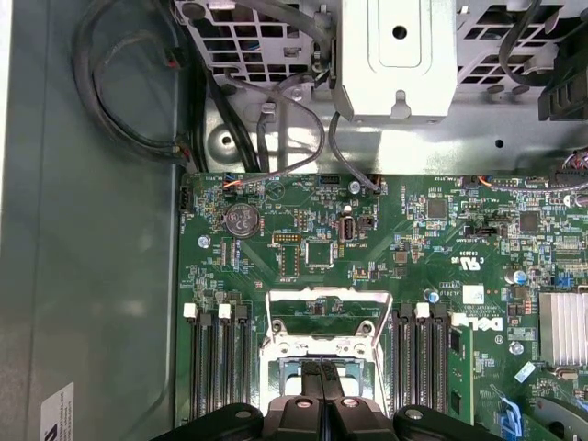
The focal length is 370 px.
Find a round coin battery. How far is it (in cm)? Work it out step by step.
Position in the image: (243, 220)
Endpoints: (222, 220), (259, 220)
Apparent size = 259 - 222 = 37 px
Real size ≈ 2.3 cm
Depth = focal length × real size / apparent size = 370 × 2.3 / 37 = 23.0 cm
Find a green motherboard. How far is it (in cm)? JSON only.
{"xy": [303, 248], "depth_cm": 22.9}
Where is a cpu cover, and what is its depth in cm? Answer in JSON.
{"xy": [322, 347], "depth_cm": 21.9}
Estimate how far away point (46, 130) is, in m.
0.112
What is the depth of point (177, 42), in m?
0.221
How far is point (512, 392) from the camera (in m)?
0.222
